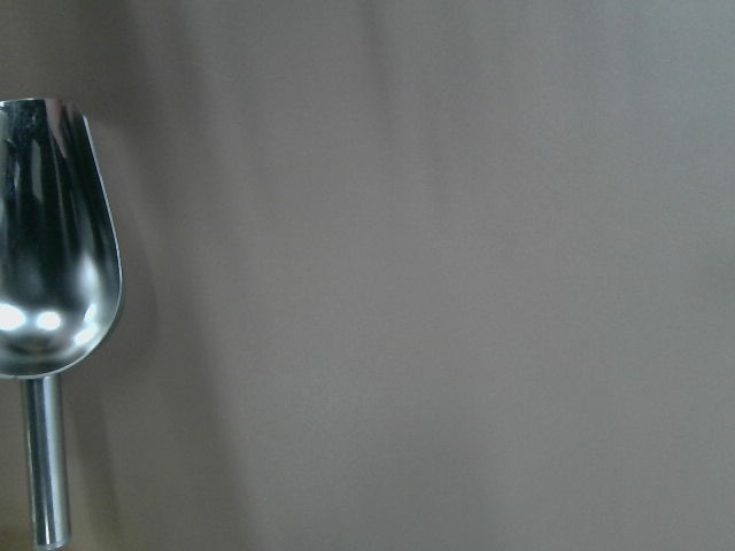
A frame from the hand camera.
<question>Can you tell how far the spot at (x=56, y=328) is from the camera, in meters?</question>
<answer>Maybe 0.27 m.</answer>
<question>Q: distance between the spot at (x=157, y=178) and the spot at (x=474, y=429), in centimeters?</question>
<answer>I'd say 25 cm.</answer>
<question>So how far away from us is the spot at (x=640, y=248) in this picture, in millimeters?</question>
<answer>Close to 338 mm.</answer>
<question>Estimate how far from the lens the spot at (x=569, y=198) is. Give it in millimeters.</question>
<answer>The depth is 327 mm.</answer>
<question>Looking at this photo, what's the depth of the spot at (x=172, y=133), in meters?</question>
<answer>Maybe 0.30 m.</answer>
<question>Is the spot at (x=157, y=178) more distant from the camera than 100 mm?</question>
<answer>yep</answer>
